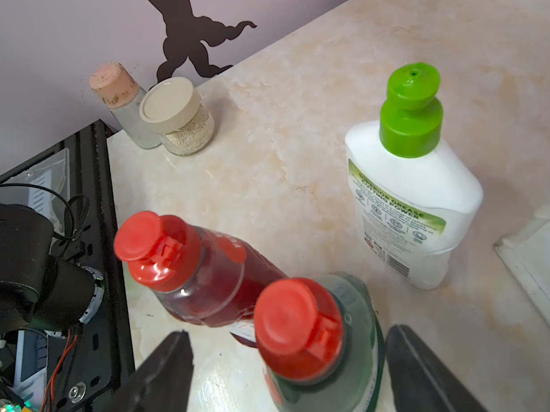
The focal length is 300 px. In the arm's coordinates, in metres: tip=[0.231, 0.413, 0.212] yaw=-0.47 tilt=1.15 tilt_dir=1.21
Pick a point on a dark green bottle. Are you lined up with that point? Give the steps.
Dark green bottle: at (328, 381)
Going straight down, the gripper lands at: (291, 347)
Offset right in the image ≈ 0.008 m
Offset up in the image ≈ -0.006 m
Image right, in the arm's axes = (cos(yaw), sin(yaw)) = (cos(-0.47), sin(-0.47)) = (0.892, -0.453)
Image up, in the arm's axes = (-sin(yaw), cos(yaw)) = (0.453, 0.892)
Move = offset right * image right + offset up * image up = 0.008 * (0.892, -0.453) + (-0.006) * (0.453, 0.892) = (0.004, -0.009) m
Goal = tip + move = (0.231, 0.413) + (0.004, -0.009) = (0.235, 0.404) m
Distance to move = sqrt(0.004^2 + (-0.009)^2) = 0.010 m
Lined up (within 0.02 m)? 0.010 < 0.02, so yes
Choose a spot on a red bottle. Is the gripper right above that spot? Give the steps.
Red bottle: at (196, 271)
Going straight down, the gripper lands at: (291, 347)
Offset right in the image ≈ -0.048 m
Offset up in the image ≈ 0.033 m
Image right, in the arm's axes = (cos(yaw), sin(yaw)) = (cos(-0.47), sin(-0.47)) = (0.892, -0.453)
Image up, in the arm's axes = (-sin(yaw), cos(yaw)) = (0.453, 0.892)
Move = offset right * image right + offset up * image up = -0.048 * (0.892, -0.453) + 0.033 * (0.453, 0.892) = (-0.028, 0.051) m
Goal = tip + move = (0.231, 0.413) + (-0.028, 0.051) = (0.203, 0.464) m
Distance to move = sqrt((-0.028)^2 + 0.051^2) = 0.058 m
Lined up (within 0.02 m)? 0.058 >= 0.02, so no
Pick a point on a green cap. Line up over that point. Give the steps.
Green cap: at (412, 130)
Going straight down, the gripper lands at: (291, 347)
Offset right in the image ≈ 0.058 m
Offset up in the image ≈ 0.089 m
Image right, in the arm's axes = (cos(yaw), sin(yaw)) = (cos(-0.47), sin(-0.47)) = (0.892, -0.453)
Image up, in the arm's axes = (-sin(yaw), cos(yaw)) = (0.453, 0.892)
Move = offset right * image right + offset up * image up = 0.058 * (0.892, -0.453) + 0.089 * (0.453, 0.892) = (0.092, 0.053) m
Goal = tip + move = (0.231, 0.413) + (0.092, 0.053) = (0.323, 0.466) m
Distance to move = sqrt(0.092^2 + 0.053^2) = 0.106 m
Lined up already (within 0.02 m)? 0.106 >= 0.02, so no
